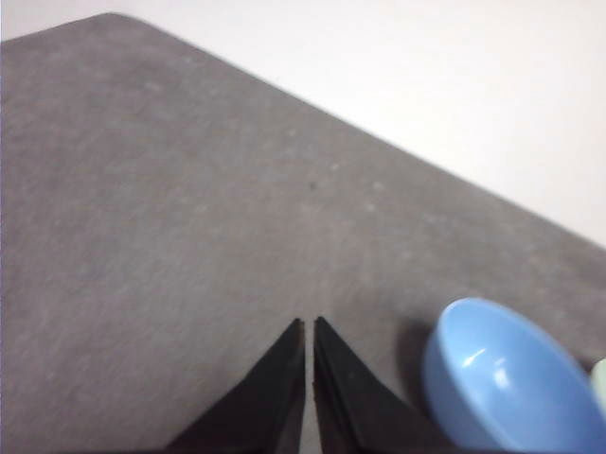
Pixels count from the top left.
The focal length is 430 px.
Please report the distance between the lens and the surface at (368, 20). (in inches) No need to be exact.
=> Roughly 25 inches from the viewpoint.
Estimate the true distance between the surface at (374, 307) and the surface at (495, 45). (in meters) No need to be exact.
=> It comes to 0.50 meters.
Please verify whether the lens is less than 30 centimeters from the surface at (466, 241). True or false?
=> False.
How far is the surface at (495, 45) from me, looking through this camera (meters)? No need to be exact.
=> Depth: 0.65 meters.
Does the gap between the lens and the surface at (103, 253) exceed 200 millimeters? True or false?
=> True.
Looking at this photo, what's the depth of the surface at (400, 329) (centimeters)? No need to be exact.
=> That's 35 centimeters.
